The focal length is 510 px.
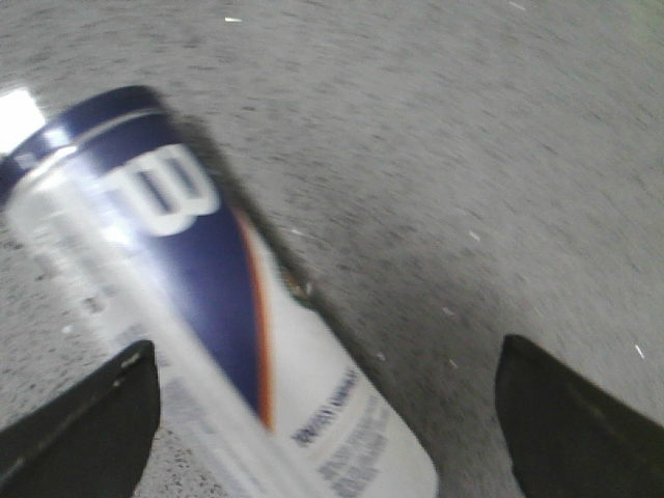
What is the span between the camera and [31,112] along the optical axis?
239 millimetres

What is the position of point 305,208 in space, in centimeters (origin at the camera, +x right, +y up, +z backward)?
(-1.2, 1.5, -26.1)

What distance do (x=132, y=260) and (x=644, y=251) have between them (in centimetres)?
27.9

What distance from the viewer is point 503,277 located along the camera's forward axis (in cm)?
28.2

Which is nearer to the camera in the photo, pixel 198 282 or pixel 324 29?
pixel 198 282

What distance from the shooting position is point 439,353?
273 millimetres

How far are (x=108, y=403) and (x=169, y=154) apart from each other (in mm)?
114

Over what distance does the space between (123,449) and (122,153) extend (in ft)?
0.368

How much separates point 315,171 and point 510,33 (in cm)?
13.6

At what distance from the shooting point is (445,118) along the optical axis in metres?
0.278

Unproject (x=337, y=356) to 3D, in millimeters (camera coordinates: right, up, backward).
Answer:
(4, -47, -203)

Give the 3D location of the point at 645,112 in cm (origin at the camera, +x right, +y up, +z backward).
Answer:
(18.6, 7.3, -30.3)

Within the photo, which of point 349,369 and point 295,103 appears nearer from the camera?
point 349,369

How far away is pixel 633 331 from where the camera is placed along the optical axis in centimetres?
29.6

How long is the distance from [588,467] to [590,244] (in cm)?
24.5

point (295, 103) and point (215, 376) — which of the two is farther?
point (295, 103)

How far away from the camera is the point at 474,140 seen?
28.1 centimetres

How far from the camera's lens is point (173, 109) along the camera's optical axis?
0.251 metres

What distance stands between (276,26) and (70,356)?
7.42 inches

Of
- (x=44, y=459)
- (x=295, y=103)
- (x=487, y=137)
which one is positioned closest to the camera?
(x=44, y=459)

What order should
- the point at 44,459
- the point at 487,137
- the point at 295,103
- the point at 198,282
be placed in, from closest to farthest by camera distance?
the point at 44,459 < the point at 198,282 < the point at 295,103 < the point at 487,137

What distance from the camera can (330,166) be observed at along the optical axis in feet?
0.869

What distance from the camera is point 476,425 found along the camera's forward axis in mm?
276
